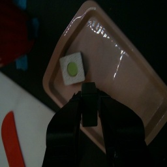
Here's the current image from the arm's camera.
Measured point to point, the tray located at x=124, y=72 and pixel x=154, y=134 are 107 mm apart.
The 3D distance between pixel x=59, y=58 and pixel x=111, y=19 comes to 102 mm.
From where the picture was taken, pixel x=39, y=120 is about 211 mm away.
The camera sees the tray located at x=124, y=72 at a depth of 185 mm.
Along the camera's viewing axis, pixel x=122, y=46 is 176 mm out.
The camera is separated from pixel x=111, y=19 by 171 mm.
